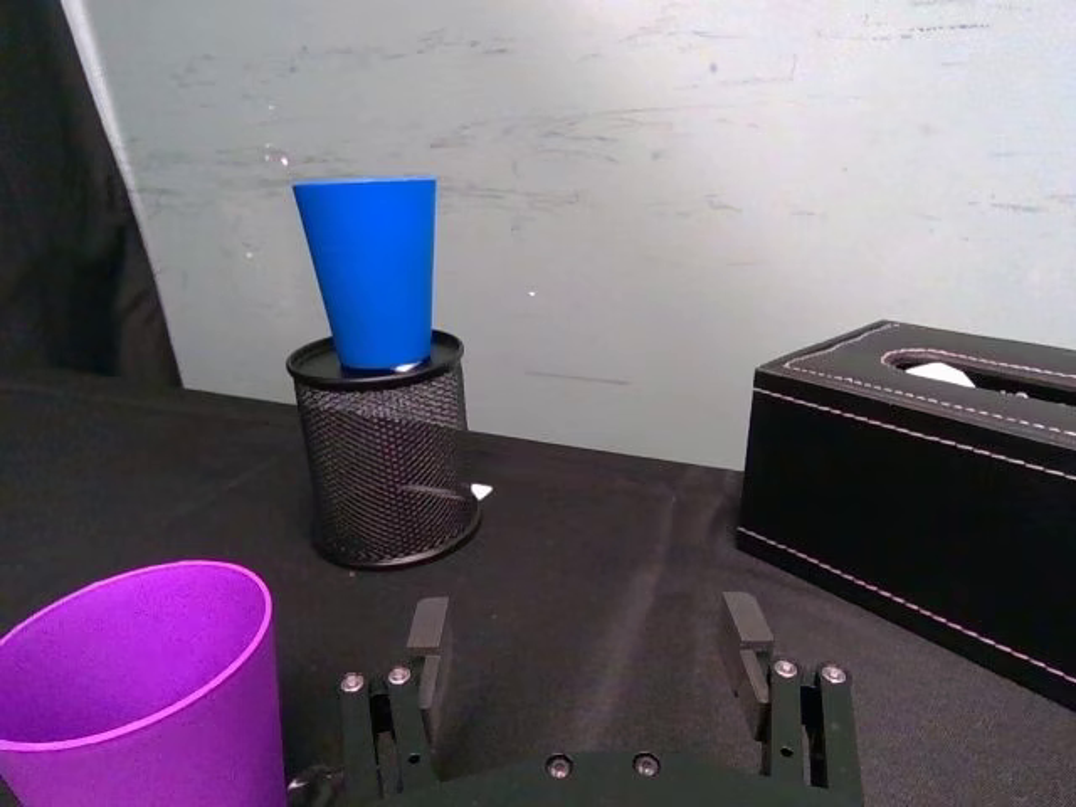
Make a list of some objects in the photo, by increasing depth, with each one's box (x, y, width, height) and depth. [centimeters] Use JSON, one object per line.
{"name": "purple cup", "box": [0, 562, 286, 245], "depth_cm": 19.2}
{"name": "black tissue box", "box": [738, 321, 338, 387], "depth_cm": 24.9}
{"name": "blue cup", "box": [294, 177, 141, 193], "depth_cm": 27.7}
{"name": "black mesh pen holder", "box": [287, 331, 194, 237], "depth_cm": 30.1}

